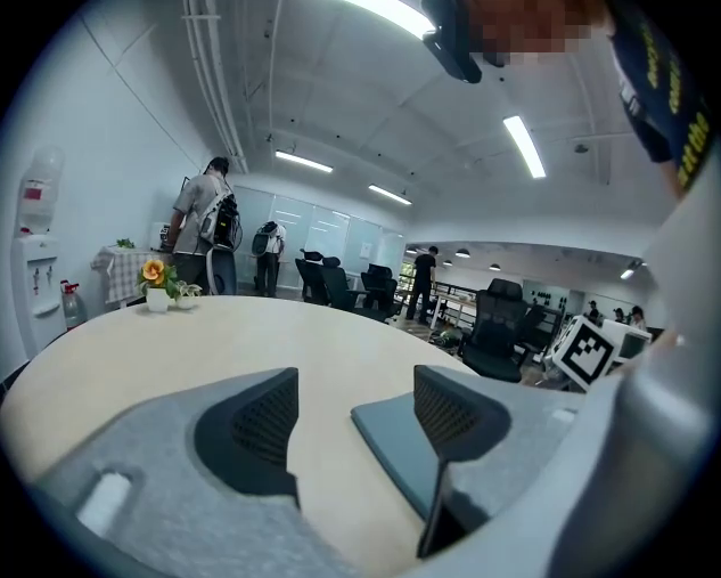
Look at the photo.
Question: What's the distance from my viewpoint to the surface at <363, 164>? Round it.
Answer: The depth is 386 centimeters.

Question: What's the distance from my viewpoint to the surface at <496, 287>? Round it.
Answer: The depth is 144 centimeters.

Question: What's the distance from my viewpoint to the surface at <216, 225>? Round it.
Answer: The depth is 103 centimeters.

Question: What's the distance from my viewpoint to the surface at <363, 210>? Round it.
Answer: The depth is 489 centimeters.

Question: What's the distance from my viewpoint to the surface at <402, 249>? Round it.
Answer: The depth is 580 centimeters.

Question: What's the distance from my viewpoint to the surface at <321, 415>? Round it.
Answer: The depth is 21 centimeters.

